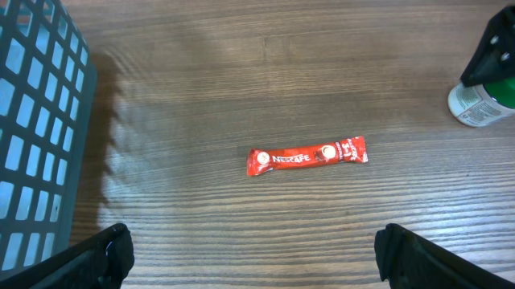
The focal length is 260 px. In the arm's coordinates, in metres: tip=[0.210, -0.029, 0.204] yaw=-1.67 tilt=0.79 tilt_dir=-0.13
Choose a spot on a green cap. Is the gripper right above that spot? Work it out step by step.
Green cap: pixel (500, 89)
Where the gripper would land: (250, 236)
Offset right in the picture: about 0.278 m
Offset up in the picture: about 0.160 m
Picture right, in the arm's axes = (cos(yaw), sin(yaw)) = (cos(-1.67), sin(-1.67)) = (-0.099, -0.995)
Picture up, in the arm's axes = (-sin(yaw), cos(yaw)) = (0.995, -0.099)
Move = offset right * picture right + offset up * picture up = 0.278 * (-0.099, -0.995) + 0.160 * (0.995, -0.099) = (0.132, -0.292) m
Goal = tip + move = (0.210, -0.029) + (0.132, -0.292) = (0.342, -0.321) m
Length of the move = sqrt(0.132^2 + (-0.292)^2) = 0.320 m
Lined up (within 0.02 m)? 0.320 >= 0.02, so no
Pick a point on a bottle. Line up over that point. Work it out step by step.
Bottle: pixel (481, 103)
Where the gripper would land: (250, 236)
Offset right in the picture: about 0.281 m
Offset up in the picture: about 0.158 m
Picture right, in the arm's axes = (cos(yaw), sin(yaw)) = (cos(-1.67), sin(-1.67)) = (-0.099, -0.995)
Picture up, in the arm's axes = (-sin(yaw), cos(yaw)) = (0.995, -0.099)
Move = offset right * picture right + offset up * picture up = 0.281 * (-0.099, -0.995) + 0.158 * (0.995, -0.099) = (0.129, -0.295) m
Goal = tip + move = (0.210, -0.029) + (0.129, -0.295) = (0.339, -0.324) m
Length of the move = sqrt(0.129^2 + (-0.295)^2) = 0.322 m
Lined up before moving (within 0.02 m)? 0.322 >= 0.02, so no
